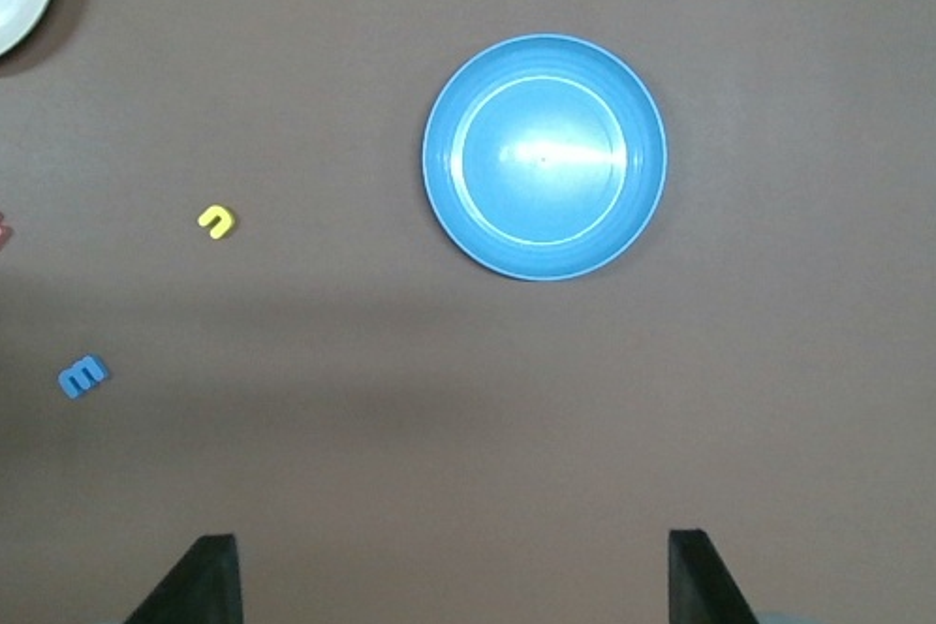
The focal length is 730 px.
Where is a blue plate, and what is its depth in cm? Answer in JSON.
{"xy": [544, 134], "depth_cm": 60.3}
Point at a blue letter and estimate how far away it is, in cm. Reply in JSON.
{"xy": [76, 378], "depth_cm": 61.5}
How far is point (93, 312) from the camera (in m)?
0.617
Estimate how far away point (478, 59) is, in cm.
57.7
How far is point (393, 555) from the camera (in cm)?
64.0
